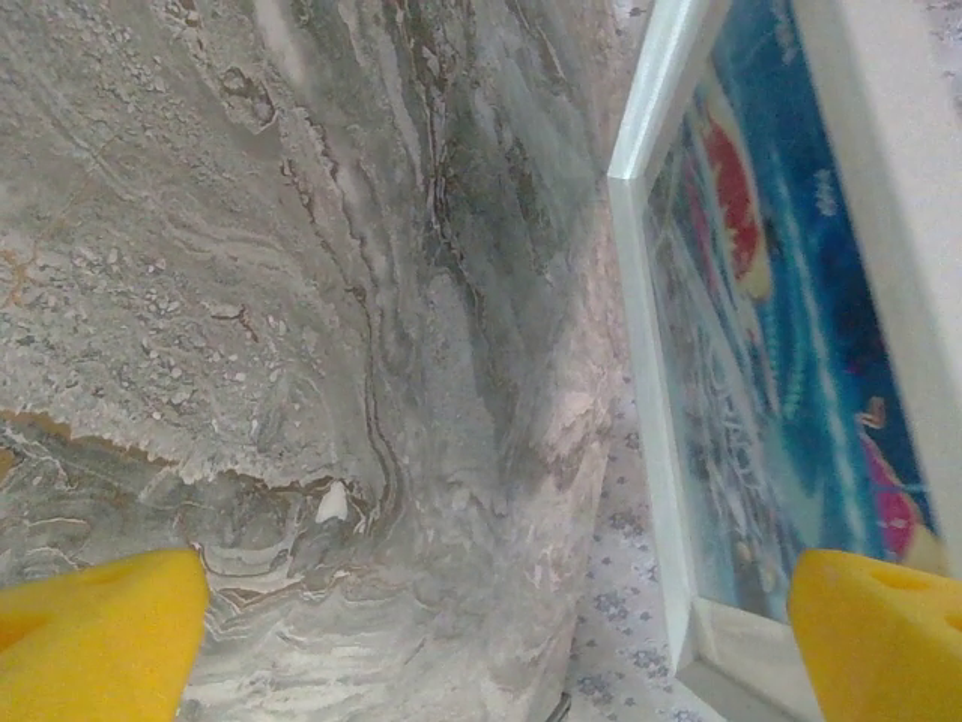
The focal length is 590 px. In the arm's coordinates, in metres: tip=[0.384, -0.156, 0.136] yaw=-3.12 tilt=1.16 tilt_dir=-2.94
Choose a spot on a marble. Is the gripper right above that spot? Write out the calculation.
Marble: pixel (311, 334)
Spot straight below the gripper: (36, 451)
Gap right in the image ≈ 0.099 m
Gap up in the image ≈ 0.007 m
Image right, in the arm's axes = (cos(yaw), sin(yaw)) = (cos(-3.12), sin(-3.12)) = (-1.000, -0.022)
Image up, in the arm's axes = (-sin(yaw), cos(yaw)) = (0.022, -1.000)
Move = gap right × image right + gap up × image up = 0.099 × (-1.000, -0.022) + 0.007 × (0.022, -1.000) = (-0.099, -0.009) m
Goal = tip + move = (0.384, -0.156) + (-0.099, -0.009) = (0.285, -0.165) m
Distance to move = √((-0.099)² + (-0.009)²) = 0.099 m
Lined up (within 0.02 m)? 0.099 ≥ 0.02, so no
